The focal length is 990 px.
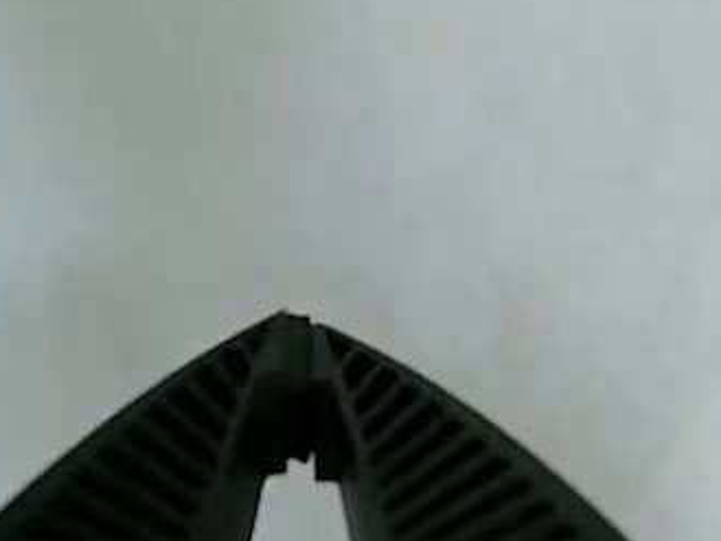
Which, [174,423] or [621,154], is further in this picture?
[621,154]

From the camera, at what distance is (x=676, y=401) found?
0.163 meters

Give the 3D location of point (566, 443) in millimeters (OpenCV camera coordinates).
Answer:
(34, 29, 168)

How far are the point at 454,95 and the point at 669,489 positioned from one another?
74mm

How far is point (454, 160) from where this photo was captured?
163 millimetres

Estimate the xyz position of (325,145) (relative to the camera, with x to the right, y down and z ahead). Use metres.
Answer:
(-0.006, -0.021, 0.167)

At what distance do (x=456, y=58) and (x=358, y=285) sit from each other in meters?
0.042

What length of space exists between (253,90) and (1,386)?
0.245 feet

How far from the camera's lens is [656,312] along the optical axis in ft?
0.529

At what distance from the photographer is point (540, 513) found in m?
0.094

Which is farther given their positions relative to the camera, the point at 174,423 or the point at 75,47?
the point at 75,47

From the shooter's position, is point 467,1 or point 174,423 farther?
point 467,1

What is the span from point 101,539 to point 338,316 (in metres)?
0.085

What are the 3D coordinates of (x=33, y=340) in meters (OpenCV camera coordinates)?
(-0.060, 0.013, 0.185)

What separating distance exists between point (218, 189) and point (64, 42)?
0.124ft

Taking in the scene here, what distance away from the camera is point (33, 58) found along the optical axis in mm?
175

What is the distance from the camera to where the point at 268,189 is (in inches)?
6.71

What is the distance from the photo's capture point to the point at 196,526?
0.094 m

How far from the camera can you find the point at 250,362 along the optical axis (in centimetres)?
11.9

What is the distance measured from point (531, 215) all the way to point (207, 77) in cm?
6.0

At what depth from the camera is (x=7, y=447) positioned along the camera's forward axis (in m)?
0.190
